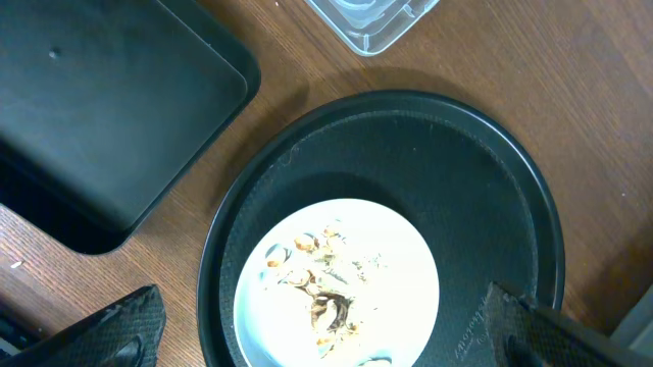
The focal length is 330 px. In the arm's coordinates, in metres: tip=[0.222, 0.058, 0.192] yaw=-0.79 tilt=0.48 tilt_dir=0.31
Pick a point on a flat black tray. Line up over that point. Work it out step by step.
Flat black tray: at (92, 112)
Spot straight below the gripper: (272, 215)
Offset right in the picture ≈ -0.140 m
Offset up in the picture ≈ 0.084 m
Picture right, in the arm's axes = (cos(yaw), sin(yaw)) = (cos(-0.79), sin(-0.79)) = (0.704, -0.710)
Picture up, in the arm's axes = (-sin(yaw), cos(yaw)) = (0.710, 0.704)
Move = offset right · picture right + offset up · picture up = -0.140 · (0.704, -0.710) + 0.084 · (0.710, 0.704) = (-0.039, 0.159) m
New position = tip + move = (0.222, 0.058) + (-0.039, 0.159) = (0.183, 0.217) m
Distance to move = √((-0.039)² + 0.159²) = 0.164 m
Lined up before moving (within 0.02 m)? 0.164 ≥ 0.02, so no
